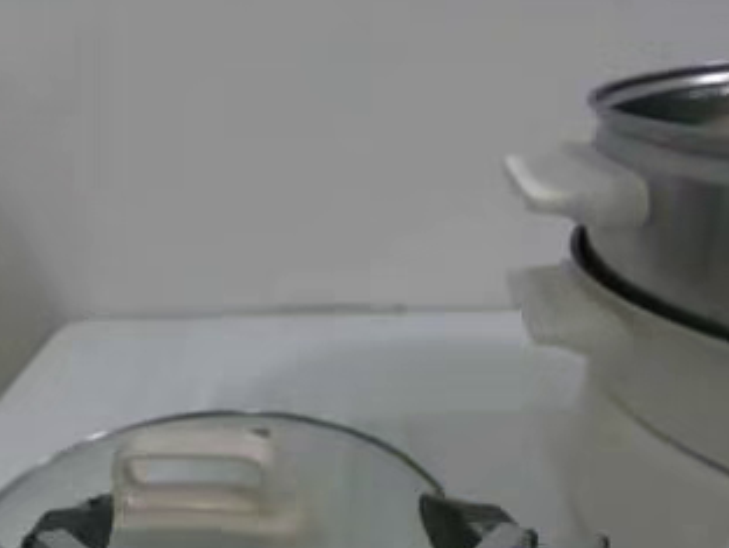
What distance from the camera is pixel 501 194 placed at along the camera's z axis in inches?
27.04

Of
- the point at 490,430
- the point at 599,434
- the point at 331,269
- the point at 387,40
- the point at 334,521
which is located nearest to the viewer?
the point at 599,434

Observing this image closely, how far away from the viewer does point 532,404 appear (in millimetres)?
552

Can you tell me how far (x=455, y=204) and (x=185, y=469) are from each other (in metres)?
0.383

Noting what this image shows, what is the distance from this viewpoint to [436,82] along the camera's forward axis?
0.657m

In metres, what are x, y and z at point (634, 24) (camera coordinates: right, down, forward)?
(0.203, -0.190, 0.648)

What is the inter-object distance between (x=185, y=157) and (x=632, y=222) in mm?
436

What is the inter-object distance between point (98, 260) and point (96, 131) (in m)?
0.119

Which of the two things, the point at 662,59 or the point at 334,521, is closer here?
the point at 334,521

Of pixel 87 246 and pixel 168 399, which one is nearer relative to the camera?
pixel 168 399

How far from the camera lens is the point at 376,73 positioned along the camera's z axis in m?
0.652

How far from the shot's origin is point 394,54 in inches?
25.53

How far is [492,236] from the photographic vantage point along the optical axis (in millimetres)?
698

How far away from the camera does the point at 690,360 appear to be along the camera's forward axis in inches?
12.42

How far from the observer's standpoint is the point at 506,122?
668mm

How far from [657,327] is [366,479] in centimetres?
20.1

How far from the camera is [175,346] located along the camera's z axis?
0.645 m

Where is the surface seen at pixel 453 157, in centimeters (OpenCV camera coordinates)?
(7.0, -9.7, 67.6)

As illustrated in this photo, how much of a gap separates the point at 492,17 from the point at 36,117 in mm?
393

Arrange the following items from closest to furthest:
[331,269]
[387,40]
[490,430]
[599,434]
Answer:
[599,434], [490,430], [387,40], [331,269]

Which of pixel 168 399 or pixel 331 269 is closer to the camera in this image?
pixel 168 399

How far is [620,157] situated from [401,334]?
34.4 centimetres

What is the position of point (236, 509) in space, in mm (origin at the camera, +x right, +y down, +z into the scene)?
(-66, 121, 381)
